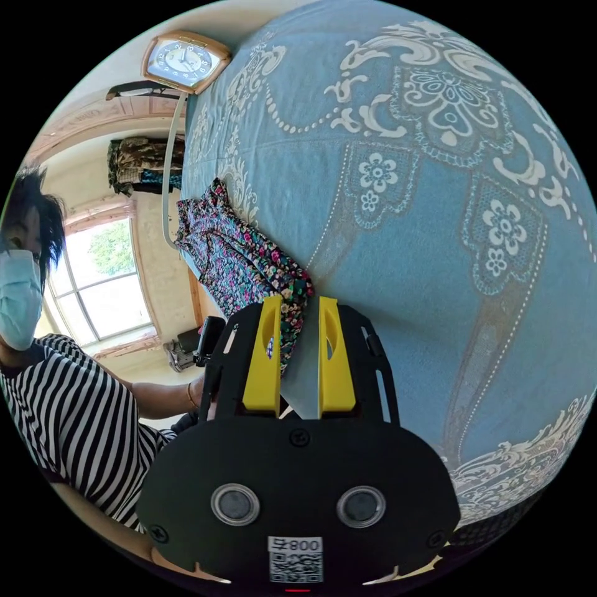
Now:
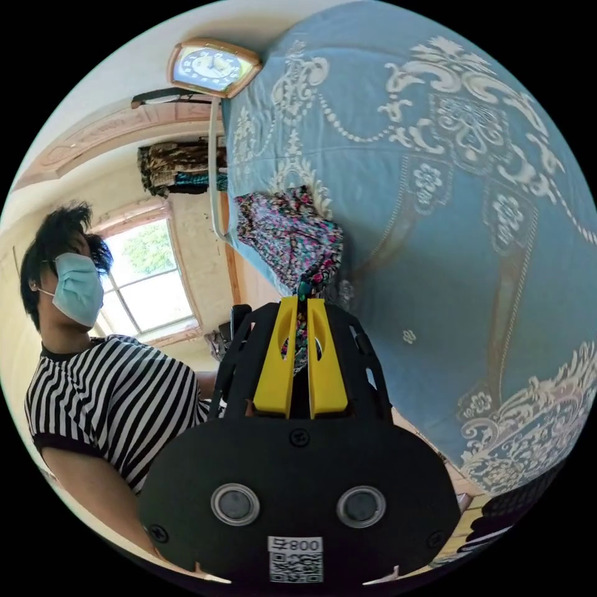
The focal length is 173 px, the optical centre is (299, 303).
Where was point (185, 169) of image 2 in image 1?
[151, 167]
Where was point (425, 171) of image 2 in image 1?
[375, 164]
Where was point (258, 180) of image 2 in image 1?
[202, 183]
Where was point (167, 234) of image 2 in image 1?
[129, 234]
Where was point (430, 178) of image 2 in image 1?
[381, 173]
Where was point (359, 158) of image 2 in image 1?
[290, 154]
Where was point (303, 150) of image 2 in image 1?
[239, 149]
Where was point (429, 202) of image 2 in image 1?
[375, 209]
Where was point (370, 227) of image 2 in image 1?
[297, 245]
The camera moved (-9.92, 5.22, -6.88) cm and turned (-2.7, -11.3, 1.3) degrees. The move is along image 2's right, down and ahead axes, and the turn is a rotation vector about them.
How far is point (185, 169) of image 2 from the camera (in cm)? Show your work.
Match in image 1: (151, 167)
Lens distortion: too large to triangulate
Estimated depth: about 162.6 cm
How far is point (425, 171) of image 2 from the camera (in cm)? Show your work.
Match in image 1: (375, 164)
Lens distortion: too large to triangulate
Estimated depth: about 18.3 cm
